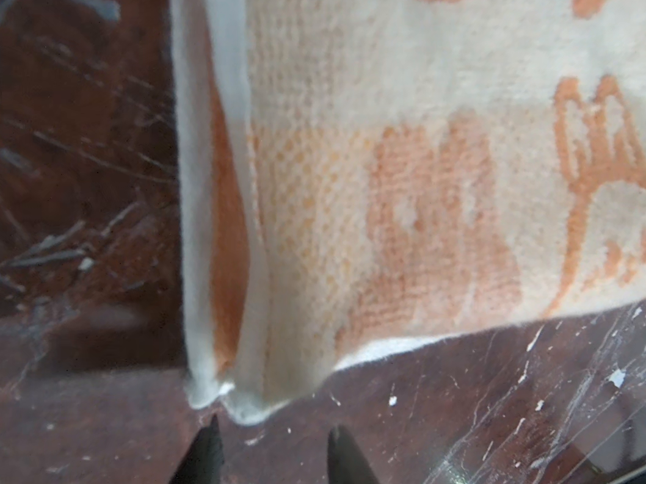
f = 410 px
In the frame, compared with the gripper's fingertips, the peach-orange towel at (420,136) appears higher.
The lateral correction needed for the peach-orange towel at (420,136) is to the right.
